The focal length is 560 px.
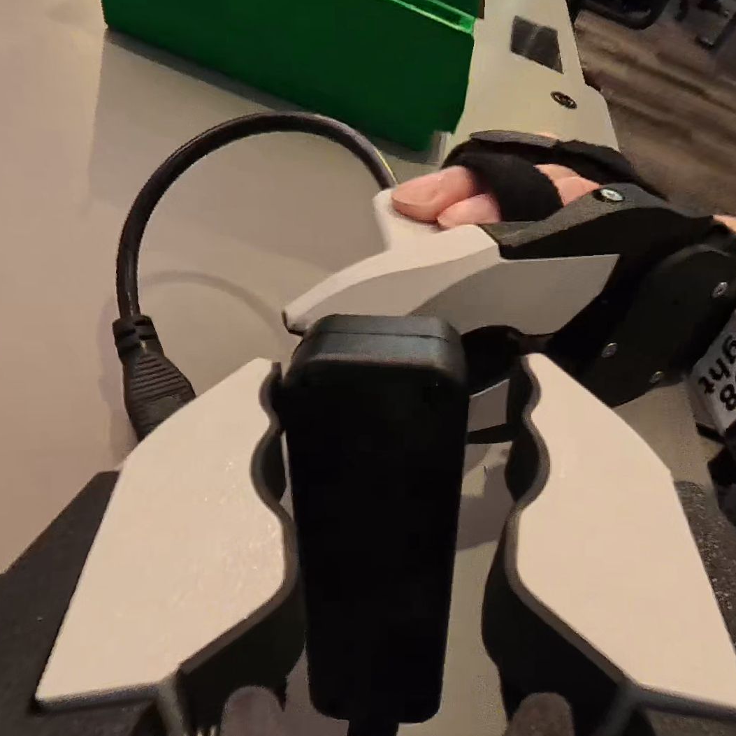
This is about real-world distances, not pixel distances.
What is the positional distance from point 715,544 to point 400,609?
0.075m

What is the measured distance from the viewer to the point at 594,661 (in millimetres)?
61

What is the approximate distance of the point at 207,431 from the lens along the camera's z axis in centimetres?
10.1

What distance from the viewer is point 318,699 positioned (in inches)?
5.57

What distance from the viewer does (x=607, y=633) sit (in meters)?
0.064

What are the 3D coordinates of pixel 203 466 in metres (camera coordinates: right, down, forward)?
(-0.027, 0.016, 0.093)

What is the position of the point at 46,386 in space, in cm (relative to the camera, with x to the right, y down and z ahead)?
(-14.5, 1.0, 26.6)

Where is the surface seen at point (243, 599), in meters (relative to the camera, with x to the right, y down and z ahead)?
(-0.015, 0.029, 0.070)

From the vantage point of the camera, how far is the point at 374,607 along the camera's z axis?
0.129 meters

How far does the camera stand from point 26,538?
0.224m

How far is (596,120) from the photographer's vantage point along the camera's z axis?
669 millimetres

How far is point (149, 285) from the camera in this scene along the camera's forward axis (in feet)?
1.050

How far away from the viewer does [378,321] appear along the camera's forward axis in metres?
0.124
